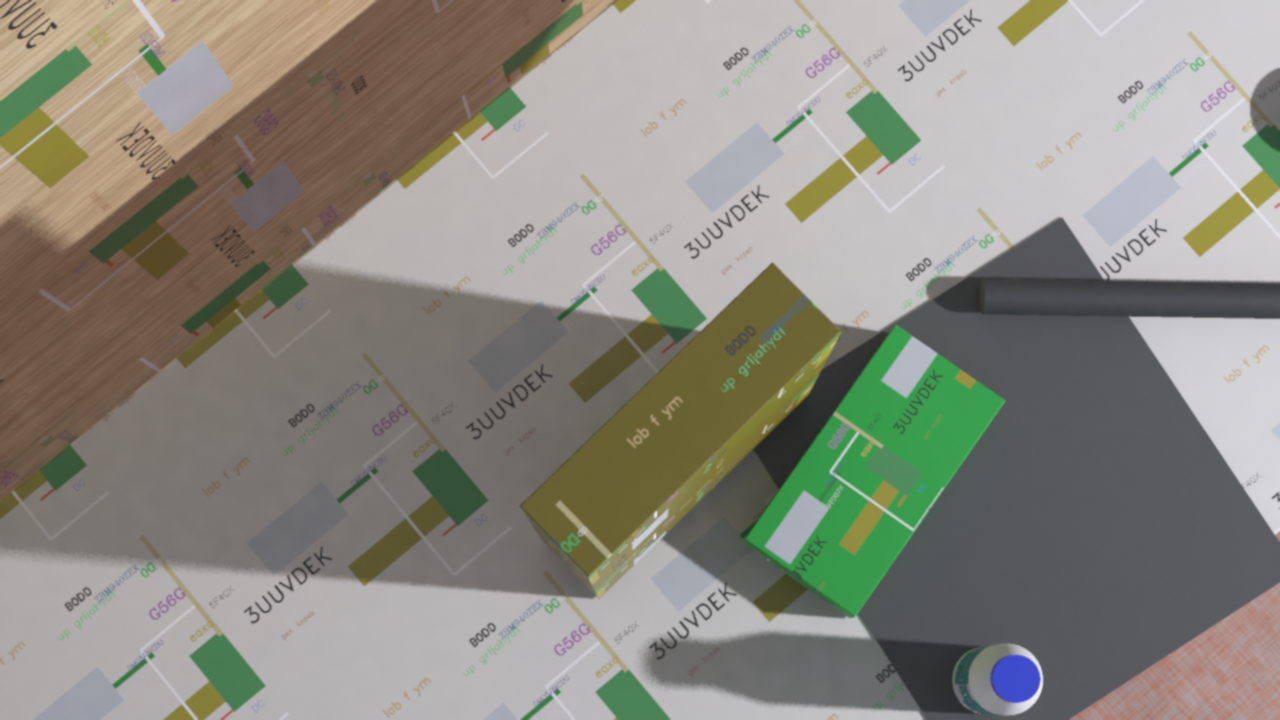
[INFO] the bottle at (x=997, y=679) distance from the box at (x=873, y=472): 19 centimetres.
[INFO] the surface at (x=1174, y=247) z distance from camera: 175 centimetres.
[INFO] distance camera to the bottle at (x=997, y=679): 157 centimetres.
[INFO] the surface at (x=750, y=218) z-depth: 175 centimetres.
